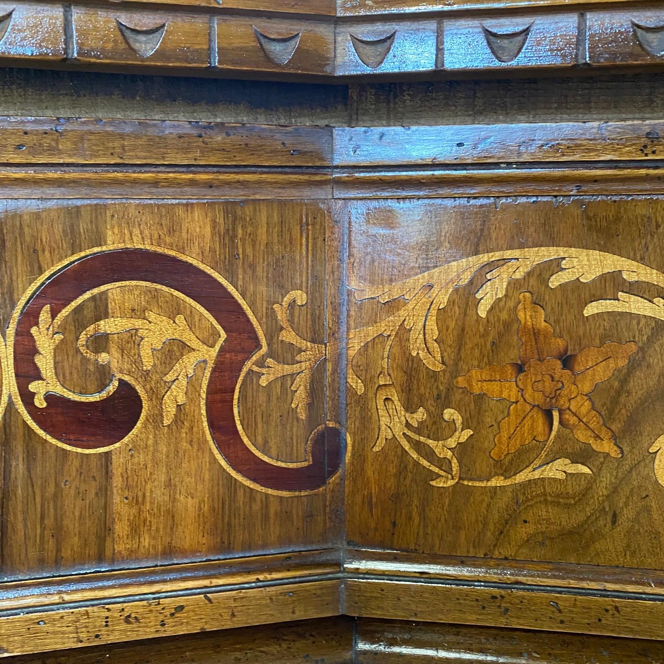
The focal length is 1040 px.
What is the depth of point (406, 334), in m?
0.51
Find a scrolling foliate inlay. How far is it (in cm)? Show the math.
Location: (151, 336)
Edge pixels: (19, 307), (342, 445)
Size in the image = √((342 - 19)² + (445 - 307)²) = 351 px
Physical size ≈ 17.0 cm
Distance = focal length · physical size / size in the image = 1040 · 17.0 / 351 = 50.4 cm
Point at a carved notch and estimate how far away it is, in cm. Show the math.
Location: (142, 37)
Edge pixels: (120, 33), (160, 42)
Size in the image = √((160 - 120)² + (42 - 33)²) = 41 px
Physical size ≈ 1.9 cm
Distance = focal length · physical size / size in the image = 1040 · 1.9 / 41 = 48.2 cm
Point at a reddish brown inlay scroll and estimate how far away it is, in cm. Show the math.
Location: (125, 396)
Edge pixels: (30, 298), (338, 468)
Size in the image = √((338 - 30)² + (468 - 298)²) = 352 px
Physical size ≈ 17.0 cm
Distance = focal length · physical size / size in the image = 1040 · 17.0 / 352 = 50.2 cm
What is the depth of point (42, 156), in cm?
48.3
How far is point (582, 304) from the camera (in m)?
0.50
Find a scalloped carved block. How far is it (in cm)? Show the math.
Location: (140, 37)
Edge pixels: (73, 32), (208, 42)
Size in the image = √((208 - 73)² + (42 - 32)²) = 135 px
Physical size ≈ 6.1 cm
Distance = focal length · physical size / size in the image = 1040 · 6.1 / 135 = 47.0 cm
